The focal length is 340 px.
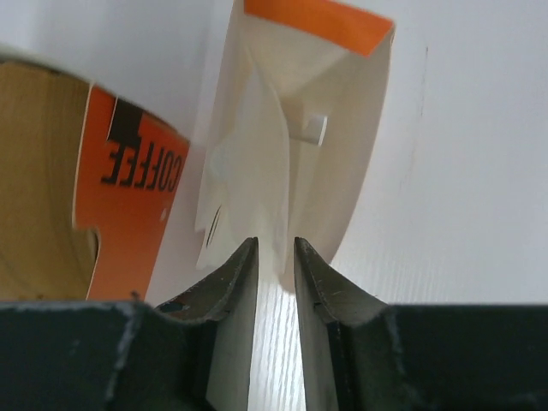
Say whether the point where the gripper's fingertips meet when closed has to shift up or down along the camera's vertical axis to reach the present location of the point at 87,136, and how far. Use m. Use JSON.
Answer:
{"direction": "up", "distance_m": 0.041}

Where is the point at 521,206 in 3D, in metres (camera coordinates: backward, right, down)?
(-0.265, 0.194, -0.001)

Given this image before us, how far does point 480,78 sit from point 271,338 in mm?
257

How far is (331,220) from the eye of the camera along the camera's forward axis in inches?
9.63

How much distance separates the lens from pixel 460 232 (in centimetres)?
25.8

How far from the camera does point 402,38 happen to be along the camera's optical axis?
0.251m

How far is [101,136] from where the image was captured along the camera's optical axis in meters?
0.119

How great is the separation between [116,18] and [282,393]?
28.9 cm

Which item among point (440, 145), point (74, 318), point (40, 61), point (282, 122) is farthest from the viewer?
point (440, 145)

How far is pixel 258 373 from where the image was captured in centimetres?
24.1

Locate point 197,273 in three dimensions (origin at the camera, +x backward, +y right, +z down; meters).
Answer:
(-0.235, -0.057, 0.046)

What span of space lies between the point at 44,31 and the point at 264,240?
20.4 cm

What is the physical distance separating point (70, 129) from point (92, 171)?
1.6 centimetres

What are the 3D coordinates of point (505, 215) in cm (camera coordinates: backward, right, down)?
(-26.3, 18.1, 0.6)

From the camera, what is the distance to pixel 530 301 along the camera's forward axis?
0.872 feet

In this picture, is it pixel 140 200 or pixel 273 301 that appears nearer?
pixel 140 200

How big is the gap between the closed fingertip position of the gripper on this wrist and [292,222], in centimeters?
9.5

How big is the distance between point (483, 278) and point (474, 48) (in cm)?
18.1

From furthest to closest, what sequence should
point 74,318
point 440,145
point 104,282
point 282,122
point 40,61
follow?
point 440,145, point 282,122, point 104,282, point 40,61, point 74,318

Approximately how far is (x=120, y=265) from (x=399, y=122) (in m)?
0.212

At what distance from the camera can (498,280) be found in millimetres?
262

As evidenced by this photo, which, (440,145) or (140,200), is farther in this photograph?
(440,145)

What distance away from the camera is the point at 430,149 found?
0.254m

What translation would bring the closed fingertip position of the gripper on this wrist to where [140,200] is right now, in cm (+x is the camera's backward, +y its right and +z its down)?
(-2.1, -6.9, -2.0)

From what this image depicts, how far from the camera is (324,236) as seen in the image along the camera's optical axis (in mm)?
245

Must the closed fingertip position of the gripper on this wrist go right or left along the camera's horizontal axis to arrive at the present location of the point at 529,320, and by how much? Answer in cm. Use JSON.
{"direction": "right", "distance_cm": 2.5}

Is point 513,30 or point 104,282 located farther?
point 513,30
